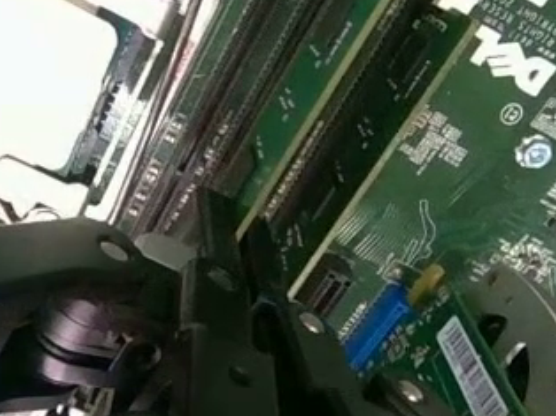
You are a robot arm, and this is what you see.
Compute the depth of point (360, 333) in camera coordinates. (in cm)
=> Approx. 19.5 cm
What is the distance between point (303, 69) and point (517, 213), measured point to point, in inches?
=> Approx. 2.7 in
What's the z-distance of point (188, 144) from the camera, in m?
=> Approx. 0.171 m
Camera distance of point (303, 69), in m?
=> Approx. 0.162 m
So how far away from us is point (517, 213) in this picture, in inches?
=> Approx. 7.4 in
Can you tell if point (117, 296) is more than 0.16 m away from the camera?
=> No
